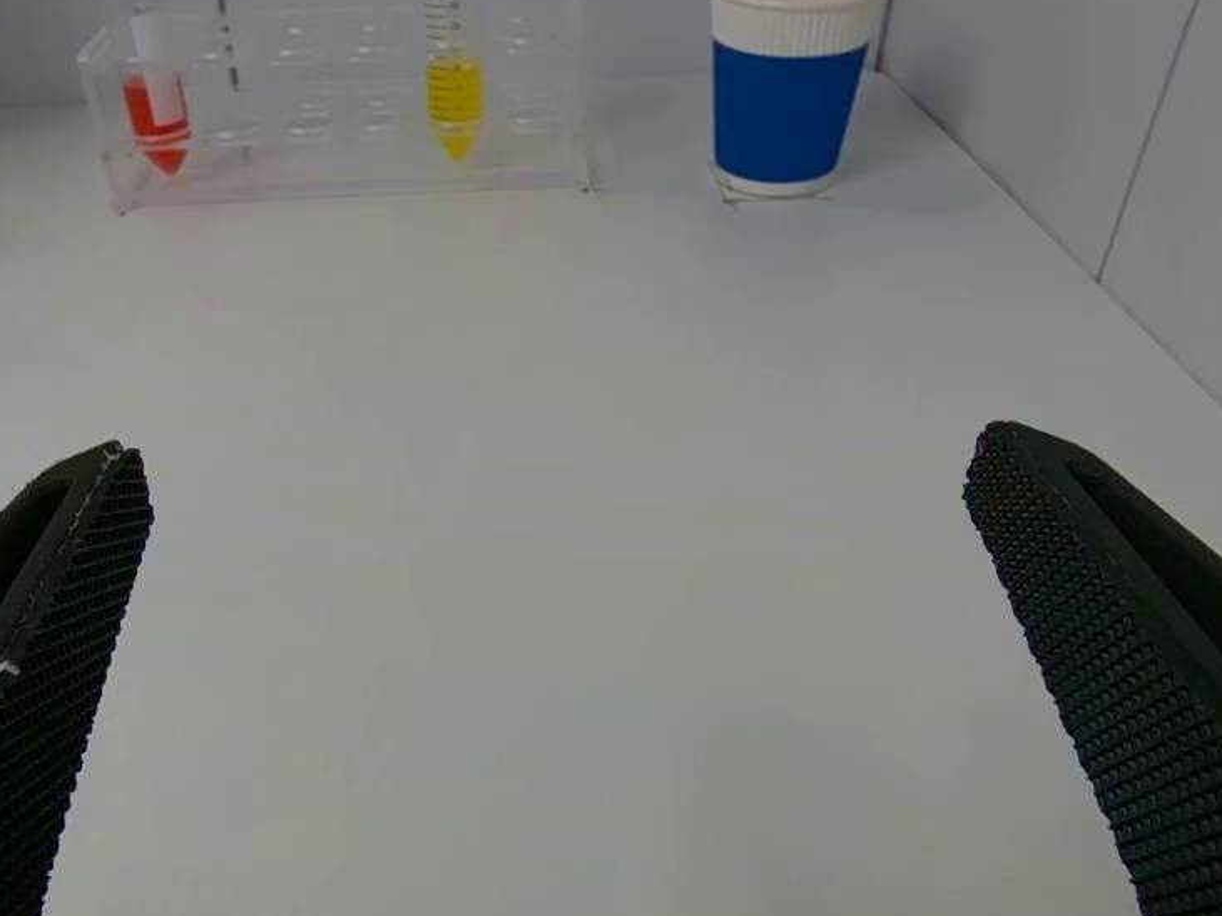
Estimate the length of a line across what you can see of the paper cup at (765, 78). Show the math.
Physical span ≈ 6.4 cm
Opposite edges: (714, 78), (860, 78)
Span in pixels = 860 - 714 = 146 px
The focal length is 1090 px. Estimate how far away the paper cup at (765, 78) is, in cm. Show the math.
Distance = focal length × physical span / span in pixels = 1090 × 6.4 / 146 = 47.8 cm
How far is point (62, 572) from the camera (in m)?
0.100
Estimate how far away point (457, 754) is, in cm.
26.7
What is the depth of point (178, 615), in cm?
31.0
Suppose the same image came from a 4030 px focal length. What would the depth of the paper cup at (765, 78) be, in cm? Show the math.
Distance = focal length × physical span / span in pixels = 4030 × 6.4 / 146 = 176.7 cm
